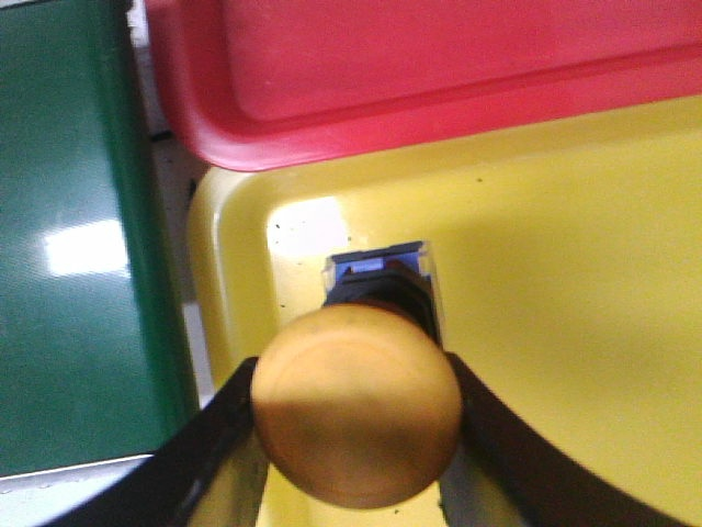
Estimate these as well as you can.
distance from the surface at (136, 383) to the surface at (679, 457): 0.226 m
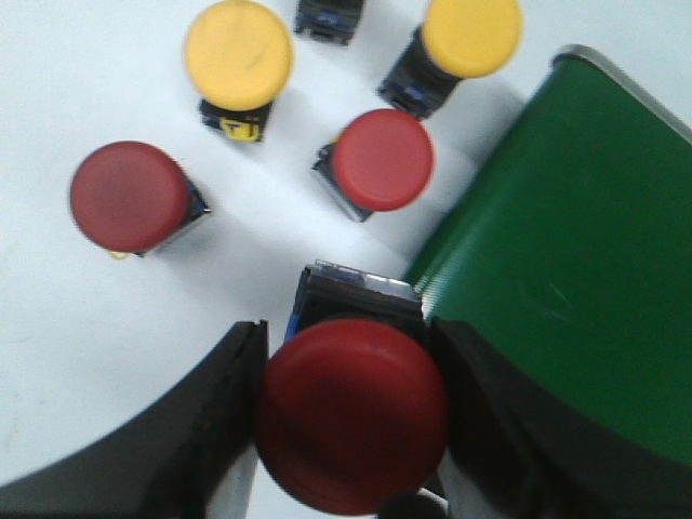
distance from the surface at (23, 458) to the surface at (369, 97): 0.237 m
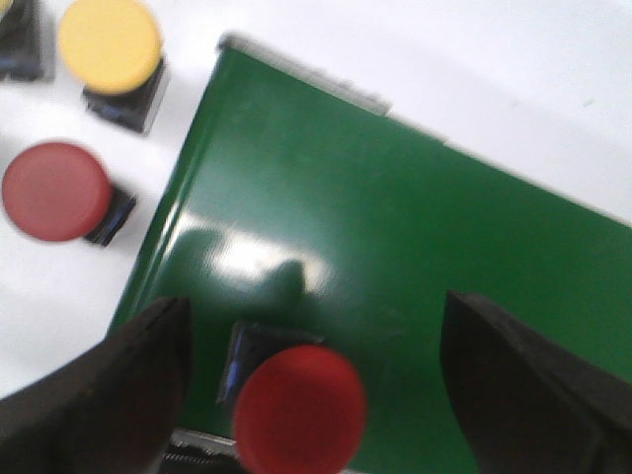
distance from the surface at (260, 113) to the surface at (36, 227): 0.098 m
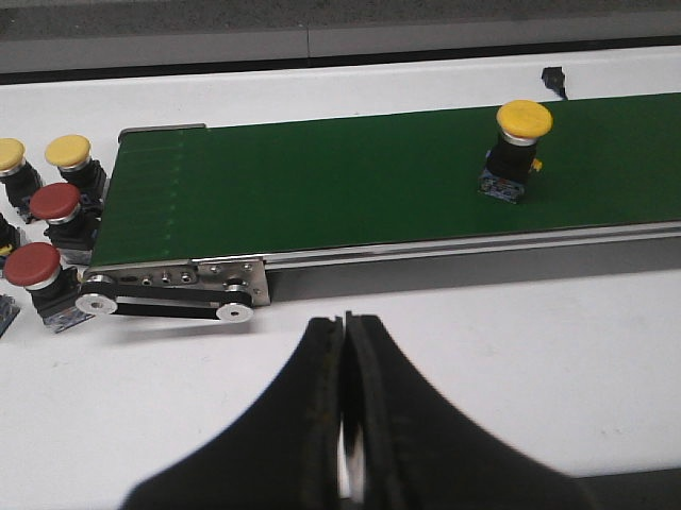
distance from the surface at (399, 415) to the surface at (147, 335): 0.395 m
